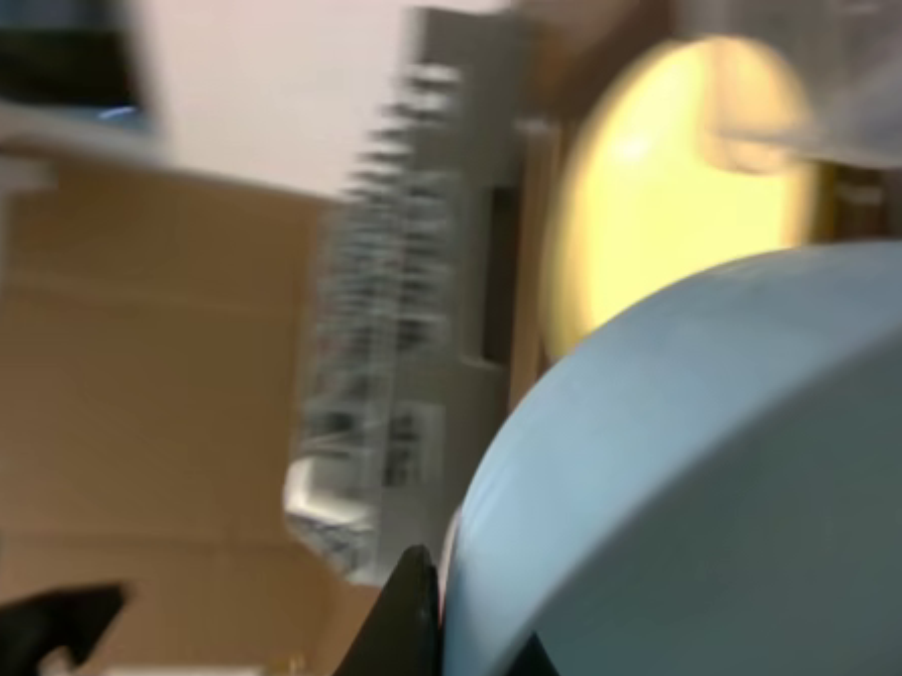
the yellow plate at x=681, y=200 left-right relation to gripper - Right.
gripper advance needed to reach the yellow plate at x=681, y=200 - 25.4 centimetres.
